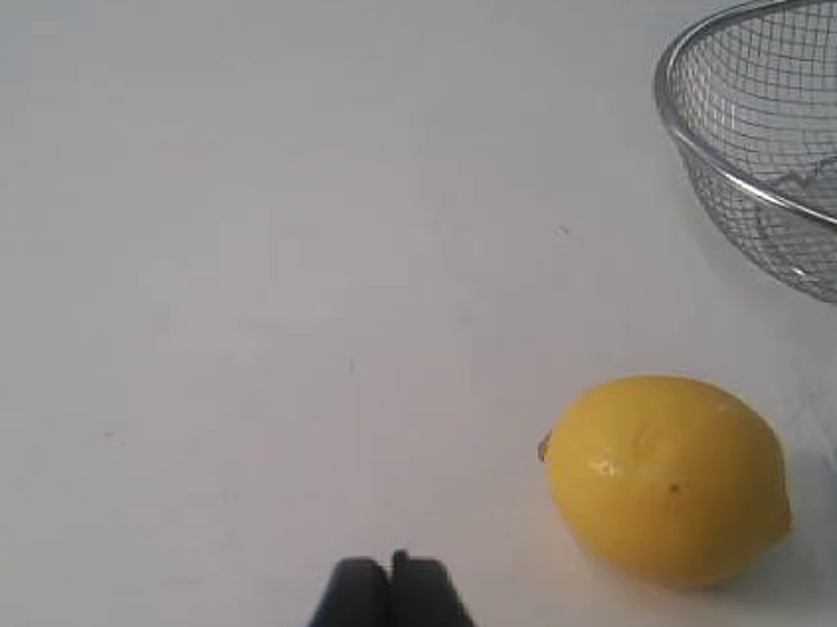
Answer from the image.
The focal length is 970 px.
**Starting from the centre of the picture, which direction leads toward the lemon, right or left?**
right

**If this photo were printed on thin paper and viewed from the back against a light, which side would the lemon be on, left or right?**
left

